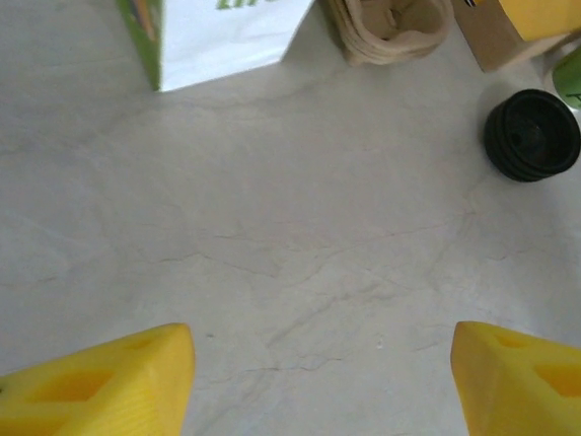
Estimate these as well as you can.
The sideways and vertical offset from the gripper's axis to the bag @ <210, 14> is seven centimetres to the left and six centimetres up.
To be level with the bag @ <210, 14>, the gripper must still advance twenty centimetres.
